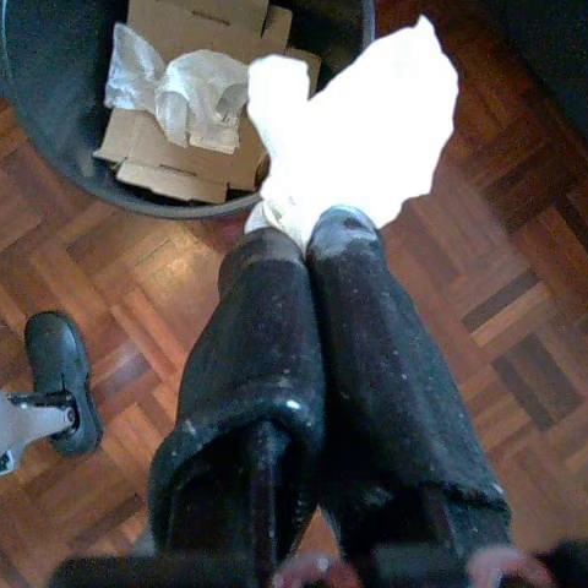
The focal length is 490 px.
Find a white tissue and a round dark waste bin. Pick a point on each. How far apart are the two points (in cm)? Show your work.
White tissue: at (360, 146), depth ≈ 10.0 cm
Round dark waste bin: at (53, 43), depth ≈ 43.4 cm
Gap in the image plane ≈ 29.3 cm
Depth gap = 43.4 - 10.0 = 33.4 cm
Straight-line distance = √(gap in the image plane² + depth gap²) = √(29.3² + 33.4²) = 44.4 cm
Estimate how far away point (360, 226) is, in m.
0.082
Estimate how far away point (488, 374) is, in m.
0.665
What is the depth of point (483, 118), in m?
0.647
